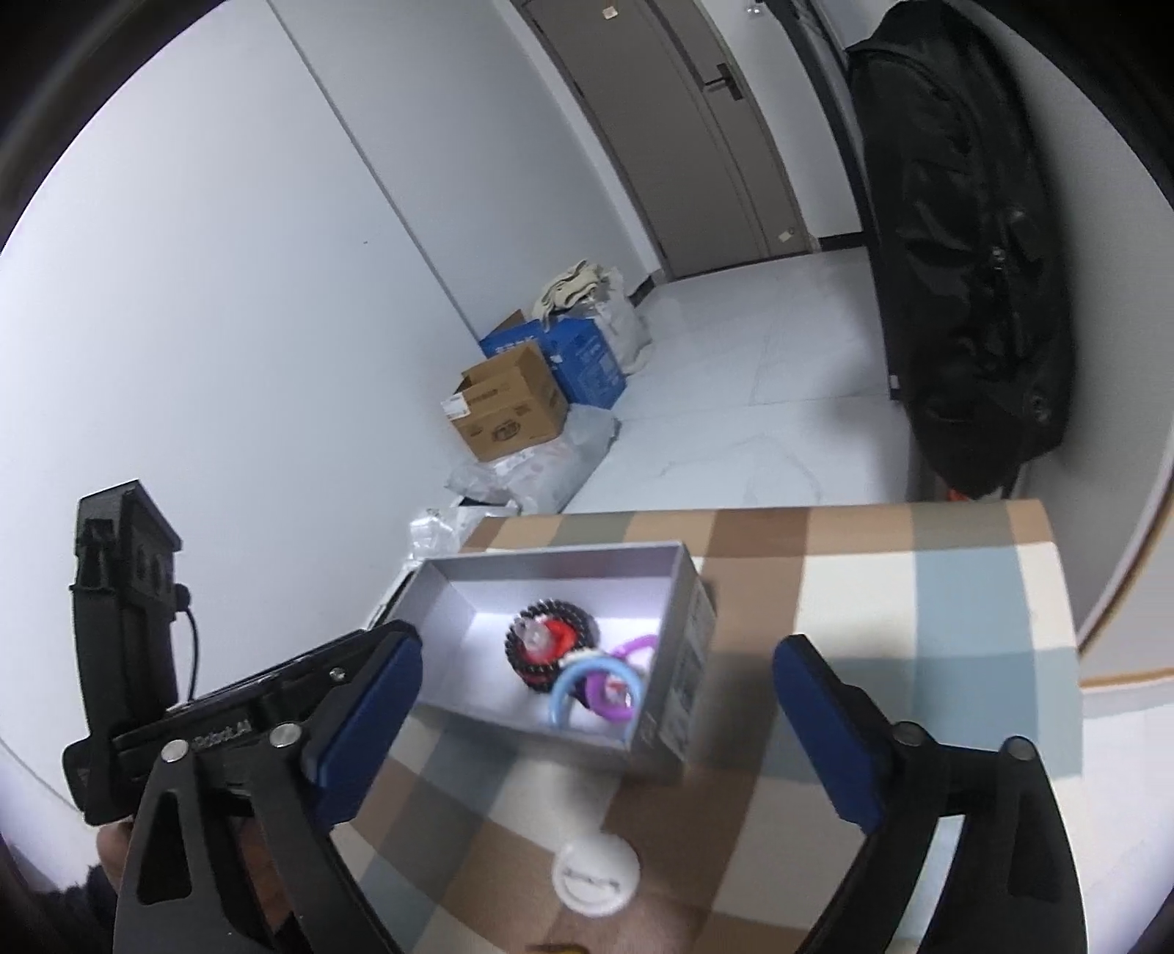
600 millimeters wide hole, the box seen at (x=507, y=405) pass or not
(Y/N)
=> Y
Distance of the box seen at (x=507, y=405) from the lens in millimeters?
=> 1097 millimeters
